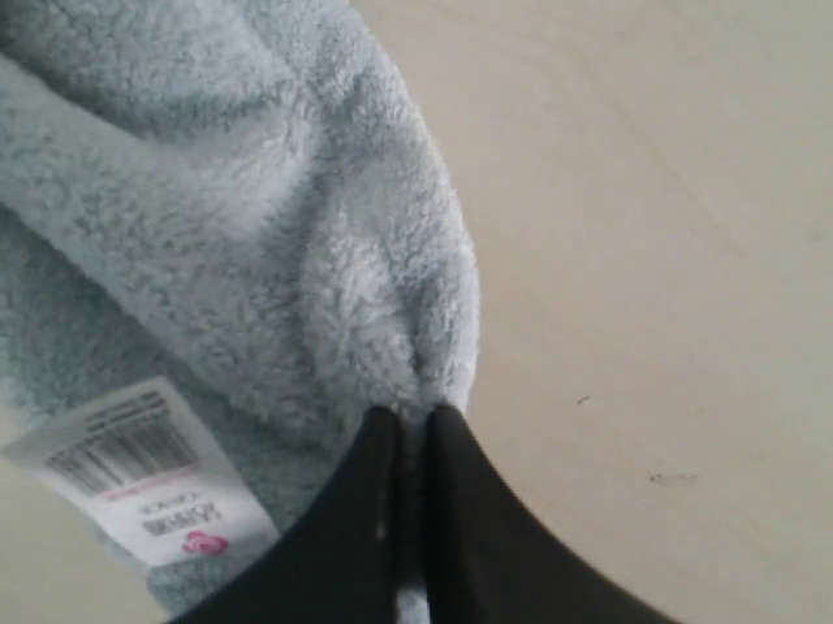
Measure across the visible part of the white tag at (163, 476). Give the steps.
True size ≈ 3.1 cm
Endpoints: (98, 526), (214, 439)
Apparent size = √((214 - 98)² + (526 - 439)²) = 145 px
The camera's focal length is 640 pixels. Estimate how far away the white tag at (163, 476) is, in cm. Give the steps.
Distance from the camera = focal length × true size / apparent size = 640 × 3.1 / 145 = 13.7 cm
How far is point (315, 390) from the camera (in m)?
0.125
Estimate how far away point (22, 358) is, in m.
0.130
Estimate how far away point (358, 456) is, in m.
0.096
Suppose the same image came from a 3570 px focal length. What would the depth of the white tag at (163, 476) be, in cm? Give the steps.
Distance from the camera = focal length × true size / apparent size = 3570 × 3.1 / 145 = 76.3 cm
